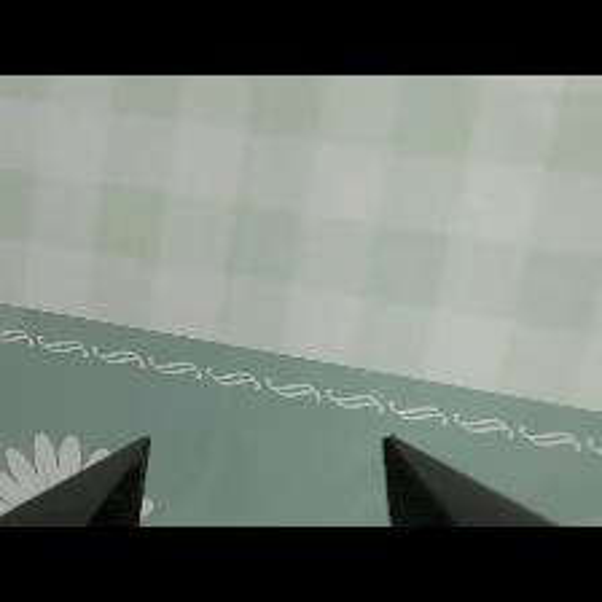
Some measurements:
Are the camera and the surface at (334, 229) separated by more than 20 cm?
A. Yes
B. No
A
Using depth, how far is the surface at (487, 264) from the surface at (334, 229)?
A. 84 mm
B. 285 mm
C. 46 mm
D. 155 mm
A
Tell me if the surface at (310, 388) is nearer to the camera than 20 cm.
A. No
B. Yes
A
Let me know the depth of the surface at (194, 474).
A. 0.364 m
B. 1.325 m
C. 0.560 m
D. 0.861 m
A
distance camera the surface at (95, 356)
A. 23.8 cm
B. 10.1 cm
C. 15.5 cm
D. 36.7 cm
D
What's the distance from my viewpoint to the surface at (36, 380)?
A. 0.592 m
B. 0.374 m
B
